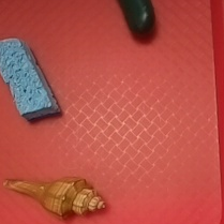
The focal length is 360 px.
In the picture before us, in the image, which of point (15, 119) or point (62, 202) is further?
point (15, 119)

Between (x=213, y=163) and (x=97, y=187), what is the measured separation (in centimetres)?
9.4

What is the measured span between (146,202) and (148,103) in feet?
0.263

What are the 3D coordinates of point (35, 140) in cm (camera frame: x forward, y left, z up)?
(29.5, 6.2, -2.2)

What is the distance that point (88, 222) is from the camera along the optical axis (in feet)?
0.894

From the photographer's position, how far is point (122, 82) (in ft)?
0.978

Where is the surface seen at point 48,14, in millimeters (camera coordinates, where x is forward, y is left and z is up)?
(322, 53, 82)

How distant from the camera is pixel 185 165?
27.4 centimetres

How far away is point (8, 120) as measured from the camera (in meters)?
0.303

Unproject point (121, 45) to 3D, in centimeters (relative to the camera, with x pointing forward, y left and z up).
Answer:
(30.6, -0.8, 5.5)

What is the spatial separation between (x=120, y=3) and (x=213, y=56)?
8.7cm

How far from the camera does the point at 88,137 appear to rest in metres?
0.290

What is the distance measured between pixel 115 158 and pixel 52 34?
0.385 ft

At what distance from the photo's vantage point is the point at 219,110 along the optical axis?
28.0 centimetres

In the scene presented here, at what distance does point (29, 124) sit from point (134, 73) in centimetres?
9.5

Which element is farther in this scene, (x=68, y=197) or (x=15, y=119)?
(x=15, y=119)

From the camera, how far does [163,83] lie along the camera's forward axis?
0.962ft

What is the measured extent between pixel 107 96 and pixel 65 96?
1.35 inches

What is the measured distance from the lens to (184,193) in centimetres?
26.8

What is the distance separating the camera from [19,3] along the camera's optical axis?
0.328 m
